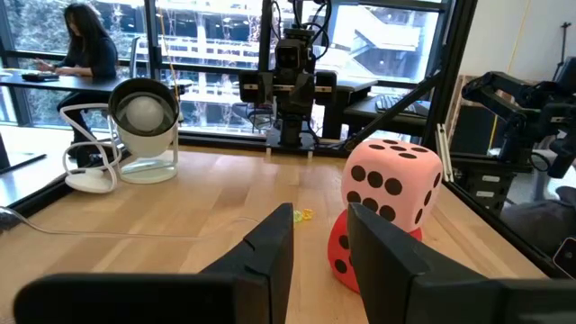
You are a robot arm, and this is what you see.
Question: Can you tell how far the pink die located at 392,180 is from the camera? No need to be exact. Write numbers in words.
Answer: Twenty-eight centimetres

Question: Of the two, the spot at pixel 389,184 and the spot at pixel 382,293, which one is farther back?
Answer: The spot at pixel 389,184

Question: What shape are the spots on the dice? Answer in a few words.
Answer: Round dots

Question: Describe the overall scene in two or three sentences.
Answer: A dark gripper reaches over a light wooden table, where a pink die with black spots rests on a red one and a white object with a round opening stands to the left. Black robotic equipment stands at the far side of the table and to the right. Behind it are large windows, with a dark-haired person at a desk on the left.

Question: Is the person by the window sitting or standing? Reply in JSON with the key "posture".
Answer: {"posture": "sitting"}

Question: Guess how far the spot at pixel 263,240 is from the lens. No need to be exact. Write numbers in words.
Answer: Seven centimetres

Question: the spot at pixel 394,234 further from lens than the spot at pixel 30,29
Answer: No

